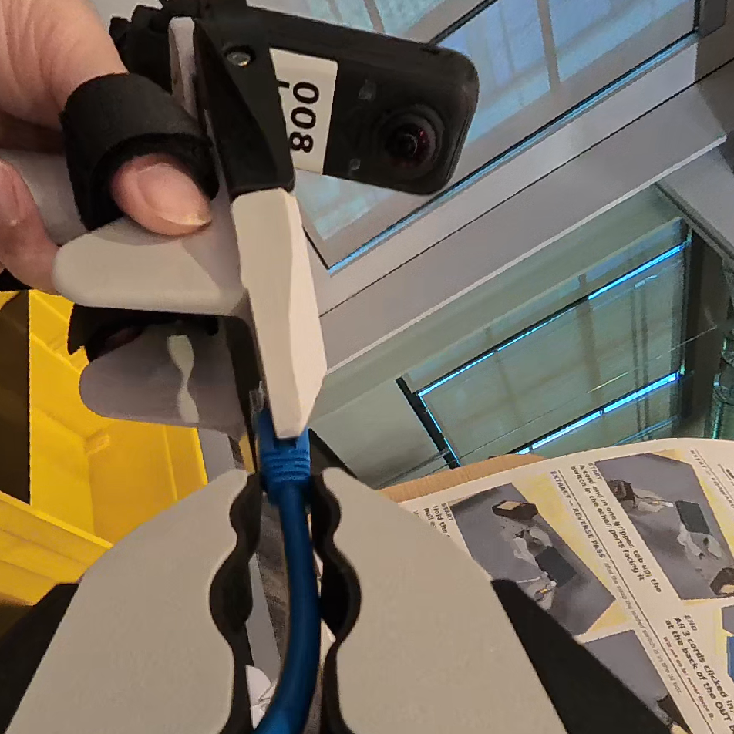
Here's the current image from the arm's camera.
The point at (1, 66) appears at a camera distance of 17.0 cm.
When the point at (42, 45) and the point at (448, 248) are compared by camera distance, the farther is the point at (448, 248).
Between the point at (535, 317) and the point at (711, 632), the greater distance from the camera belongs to the point at (535, 317).
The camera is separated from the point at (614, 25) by 347.7 cm.
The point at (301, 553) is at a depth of 11.4 cm.
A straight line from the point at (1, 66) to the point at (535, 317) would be 471.3 cm long.
